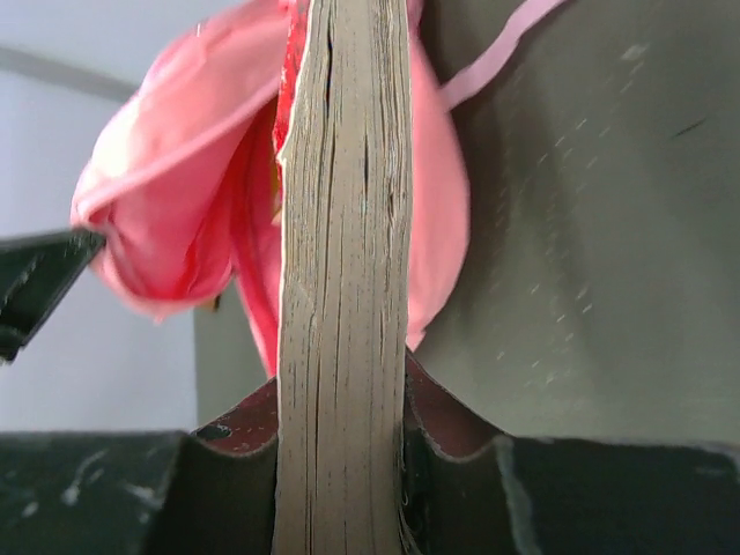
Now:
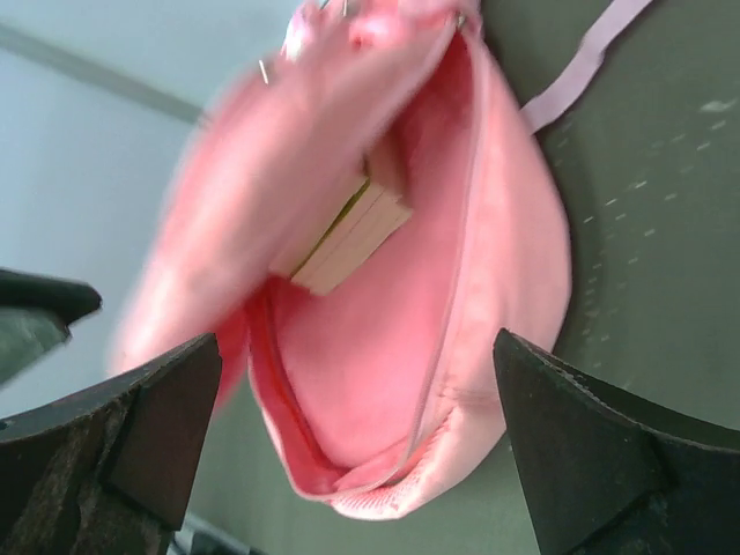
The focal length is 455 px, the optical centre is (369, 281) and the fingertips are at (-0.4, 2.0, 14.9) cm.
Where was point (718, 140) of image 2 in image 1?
[636, 82]
